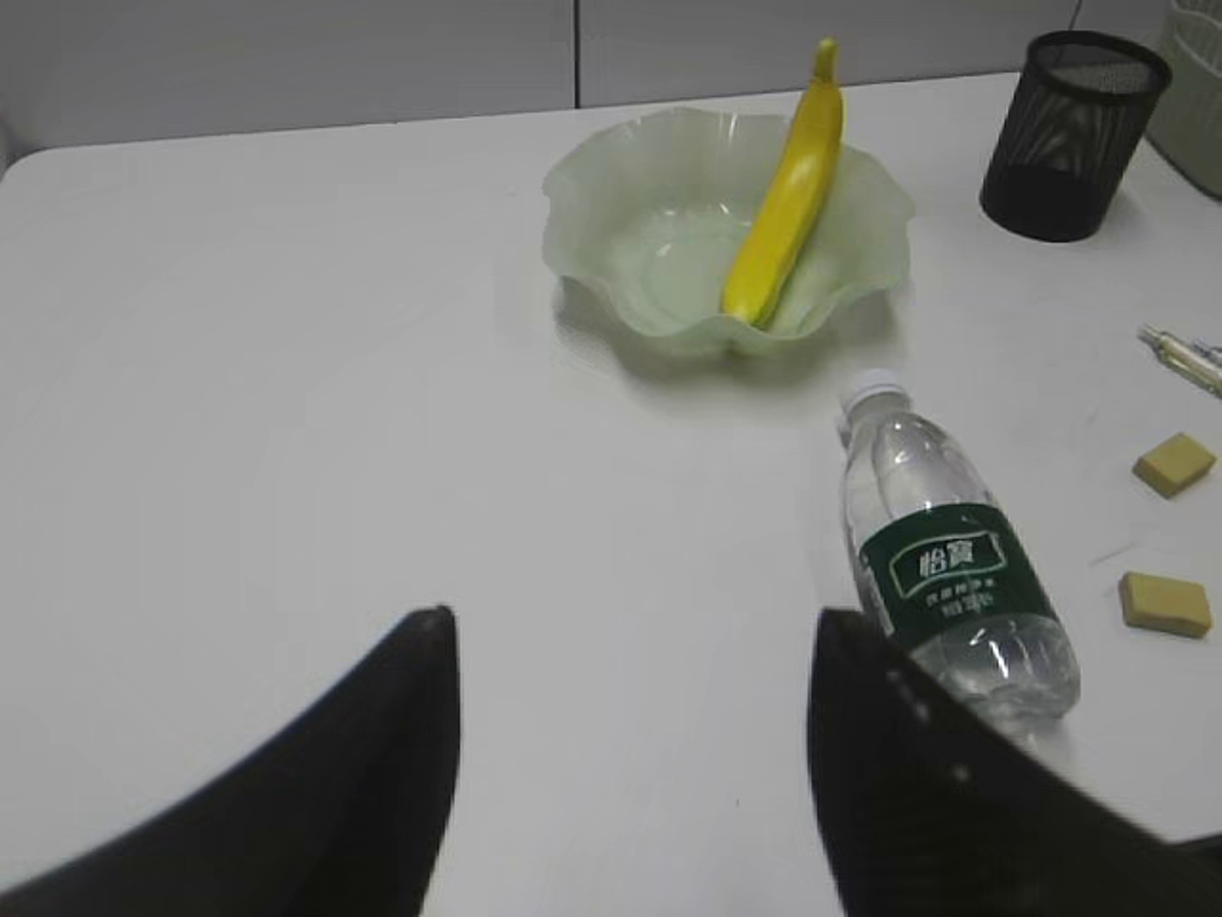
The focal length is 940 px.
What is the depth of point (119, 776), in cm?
35.6
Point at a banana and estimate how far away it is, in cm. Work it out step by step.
Pixel: (799, 186)
Edge pixels: (776, 175), (826, 195)
Span in pixels = √((826 - 776)² + (195 - 175)²) = 54 px
True span ≈ 3.1 cm
Depth = focal length · true span / span in pixels = 940 · 3.1 / 54 = 54.0 cm
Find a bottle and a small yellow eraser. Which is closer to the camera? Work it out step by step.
Bottle: at (948, 583), depth ≈ 36.3 cm
Small yellow eraser: at (1156, 602), depth ≈ 40.3 cm
Comparison: 36.3 < 40.3
Closer: bottle
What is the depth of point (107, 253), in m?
0.577
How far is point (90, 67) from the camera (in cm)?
62.4
